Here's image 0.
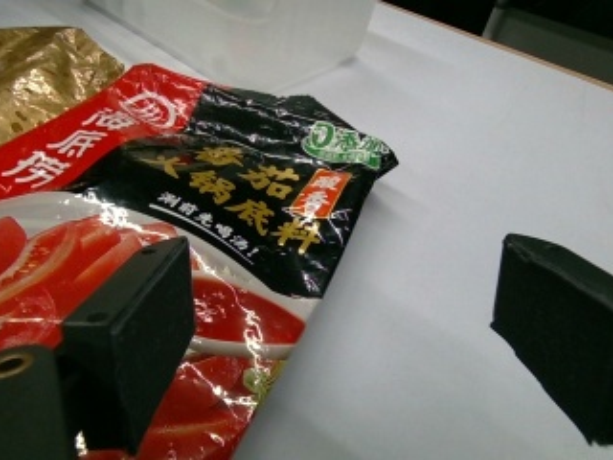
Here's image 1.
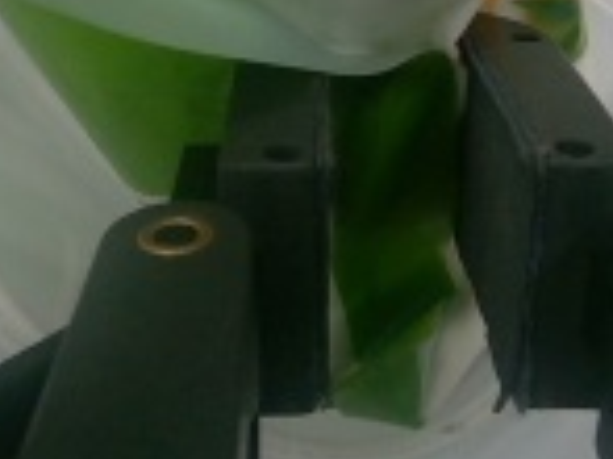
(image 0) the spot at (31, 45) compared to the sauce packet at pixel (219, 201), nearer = the sauce packet at pixel (219, 201)
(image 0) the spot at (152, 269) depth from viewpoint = 8.0 cm
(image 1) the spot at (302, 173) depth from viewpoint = 8.1 cm
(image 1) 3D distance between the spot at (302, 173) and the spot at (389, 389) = 4.7 cm
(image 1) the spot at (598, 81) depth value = 15.7 cm
